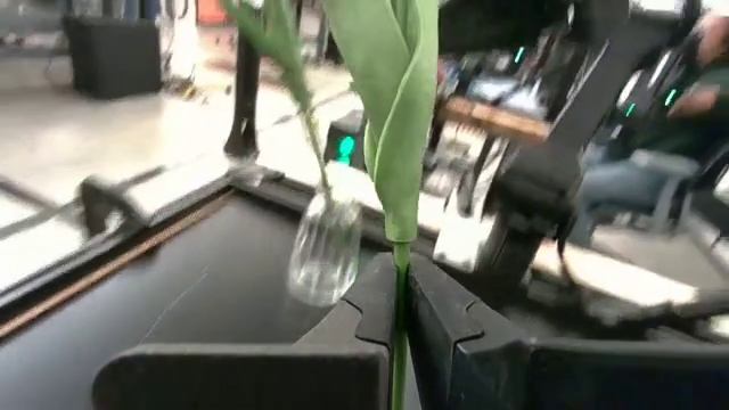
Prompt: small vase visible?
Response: yes

